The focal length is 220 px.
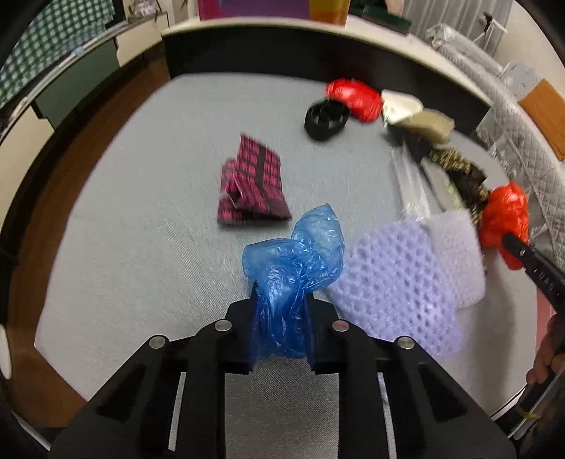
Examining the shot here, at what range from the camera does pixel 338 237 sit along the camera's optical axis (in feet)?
0.386

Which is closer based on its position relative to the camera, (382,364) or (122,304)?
(382,364)

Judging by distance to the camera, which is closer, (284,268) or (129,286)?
(284,268)

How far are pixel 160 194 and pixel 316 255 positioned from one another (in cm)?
15.3

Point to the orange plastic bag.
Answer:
(505, 219)

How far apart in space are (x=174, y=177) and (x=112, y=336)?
0.155m

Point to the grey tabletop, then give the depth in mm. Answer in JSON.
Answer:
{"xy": [141, 247], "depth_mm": 154}

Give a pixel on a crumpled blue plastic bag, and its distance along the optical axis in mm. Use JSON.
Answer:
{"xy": [296, 261], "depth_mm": 108}

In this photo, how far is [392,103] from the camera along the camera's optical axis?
25.4cm

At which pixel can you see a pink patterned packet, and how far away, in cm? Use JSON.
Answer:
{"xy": [250, 184], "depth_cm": 15.8}

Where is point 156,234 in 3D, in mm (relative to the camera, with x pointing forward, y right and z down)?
(160, -106, 3)

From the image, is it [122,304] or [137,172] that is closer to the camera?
[122,304]

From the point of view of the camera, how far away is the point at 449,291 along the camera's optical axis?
13.4 cm

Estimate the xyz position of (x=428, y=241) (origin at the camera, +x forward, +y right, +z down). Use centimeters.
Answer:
(15.0, 11.9, 0.9)

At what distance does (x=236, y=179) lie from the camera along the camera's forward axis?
0.483ft

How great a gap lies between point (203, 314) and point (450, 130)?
31.9 cm

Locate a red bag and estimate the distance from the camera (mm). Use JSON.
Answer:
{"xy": [355, 96], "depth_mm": 230}

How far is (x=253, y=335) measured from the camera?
7.7cm

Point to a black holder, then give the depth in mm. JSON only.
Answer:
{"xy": [326, 118], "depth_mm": 205}

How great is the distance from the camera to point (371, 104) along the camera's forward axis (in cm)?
23.4

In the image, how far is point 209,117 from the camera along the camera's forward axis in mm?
225

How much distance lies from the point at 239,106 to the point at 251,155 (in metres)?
0.122

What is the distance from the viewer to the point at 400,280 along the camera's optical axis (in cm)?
13.9
